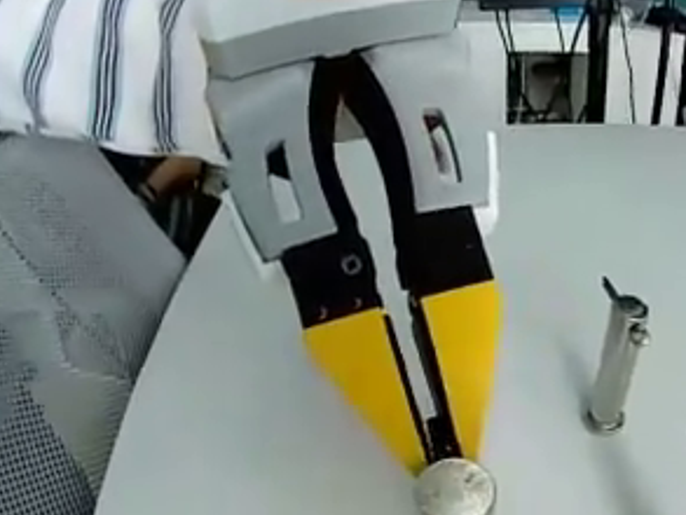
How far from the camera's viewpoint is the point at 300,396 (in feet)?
0.744

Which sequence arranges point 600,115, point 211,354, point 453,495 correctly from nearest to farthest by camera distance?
point 453,495 → point 211,354 → point 600,115

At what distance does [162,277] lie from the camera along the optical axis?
1.146 feet

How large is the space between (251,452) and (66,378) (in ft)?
0.454

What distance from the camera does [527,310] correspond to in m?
0.251

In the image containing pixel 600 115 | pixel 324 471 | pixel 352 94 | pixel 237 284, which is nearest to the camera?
pixel 352 94

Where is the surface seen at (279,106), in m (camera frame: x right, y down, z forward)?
(-0.020, -0.045, 0.142)

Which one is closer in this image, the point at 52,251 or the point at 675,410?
the point at 675,410

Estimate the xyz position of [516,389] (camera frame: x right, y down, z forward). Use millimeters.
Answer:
(77, 59, 205)

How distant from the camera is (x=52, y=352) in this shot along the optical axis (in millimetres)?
256

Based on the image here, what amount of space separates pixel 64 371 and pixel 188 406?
3.65 inches

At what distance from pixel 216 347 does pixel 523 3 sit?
593 millimetres

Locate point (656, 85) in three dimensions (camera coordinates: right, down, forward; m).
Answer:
(1.142, -0.720, 1.549)

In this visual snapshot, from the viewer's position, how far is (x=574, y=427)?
0.592 ft

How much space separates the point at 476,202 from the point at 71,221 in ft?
0.925

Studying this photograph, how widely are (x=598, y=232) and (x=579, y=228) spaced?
0.045ft

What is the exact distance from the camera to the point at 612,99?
176.2cm

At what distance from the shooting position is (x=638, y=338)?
0.142 meters

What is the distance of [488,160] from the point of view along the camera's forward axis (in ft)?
0.437

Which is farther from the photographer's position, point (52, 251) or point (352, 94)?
point (52, 251)

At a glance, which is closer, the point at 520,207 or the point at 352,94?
the point at 352,94

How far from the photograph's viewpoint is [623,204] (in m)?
0.336

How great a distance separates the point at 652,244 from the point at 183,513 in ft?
1.041
